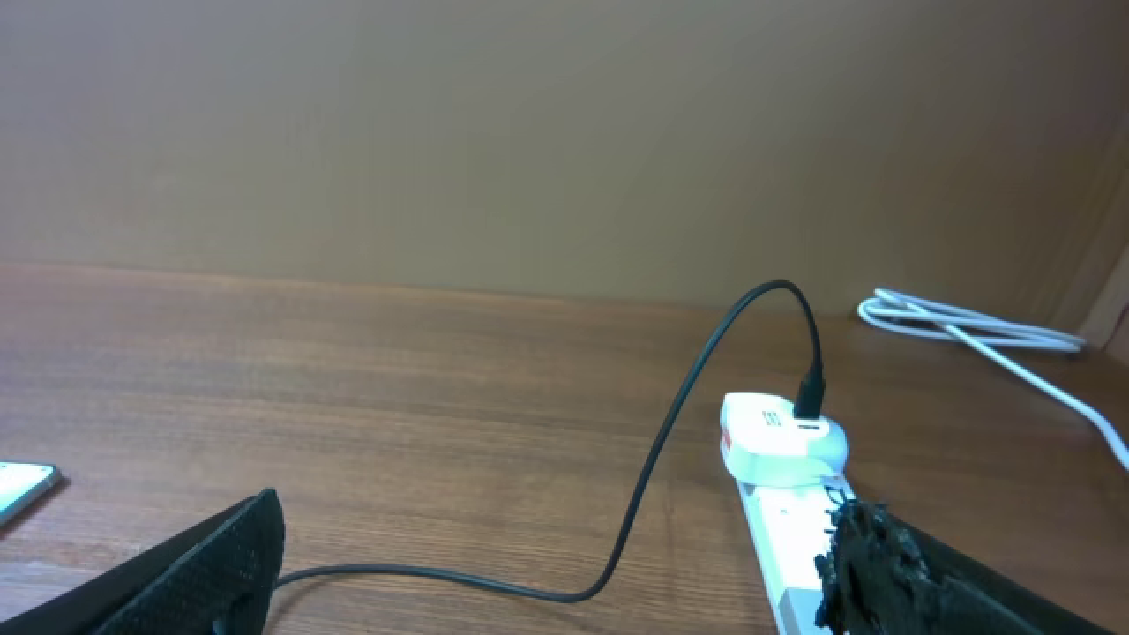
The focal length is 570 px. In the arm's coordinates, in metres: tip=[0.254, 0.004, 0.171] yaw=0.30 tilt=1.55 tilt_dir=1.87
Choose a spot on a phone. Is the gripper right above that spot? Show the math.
Phone: at (29, 478)
Going straight down, the gripper lands: below the picture
Error right in the picture ≈ -0.304 m
Error up in the picture ≈ 0.186 m
Picture right, in the arm's axes = (cos(yaw), sin(yaw)) = (cos(0.30), sin(0.30)) = (0.955, 0.296)
Picture up, in the arm's axes = (-sin(yaw), cos(yaw)) = (-0.296, 0.955)
Move = error right × picture right + error up × picture up = -0.304 × (0.955, 0.296) + 0.186 × (-0.296, 0.955) = (-0.345, 0.088) m
New position = tip + move = (0.254, 0.004) + (-0.345, 0.088) = (-0.091, 0.092) m
Length of the move = √((-0.345)² + 0.088²) = 0.356 m
Lined up (within 0.02 m)? 0.356 ≥ 0.02, so no
